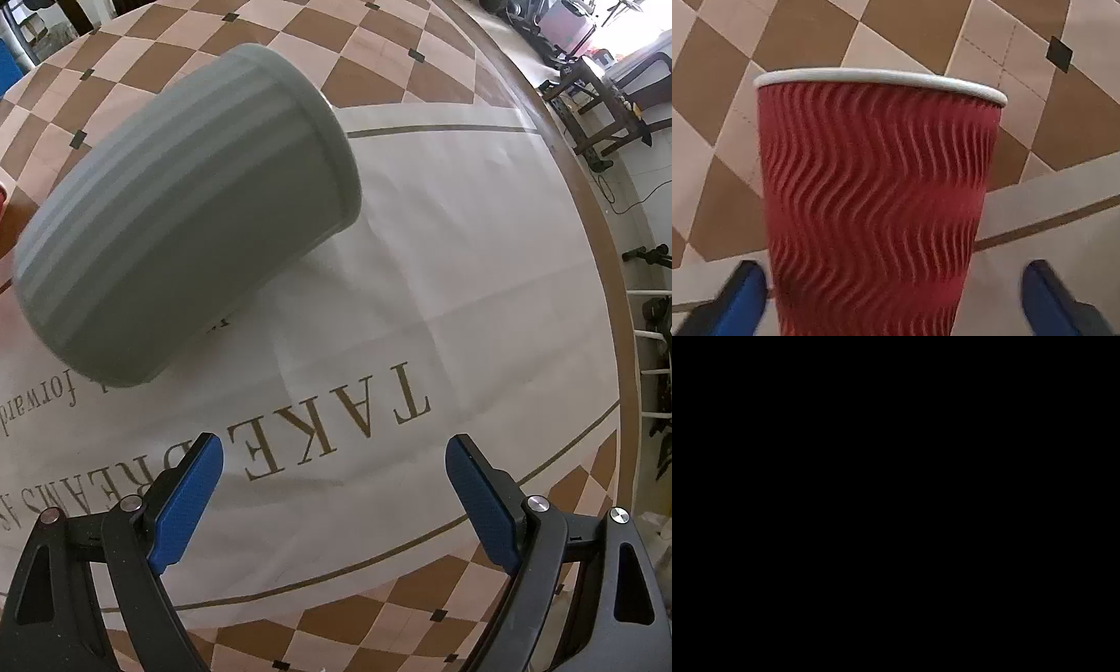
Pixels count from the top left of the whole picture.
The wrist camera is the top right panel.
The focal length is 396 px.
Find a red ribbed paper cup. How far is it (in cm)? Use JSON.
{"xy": [877, 236], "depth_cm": 10.3}
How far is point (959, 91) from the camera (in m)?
0.10
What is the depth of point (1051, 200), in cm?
17.4
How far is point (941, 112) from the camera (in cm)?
10.1
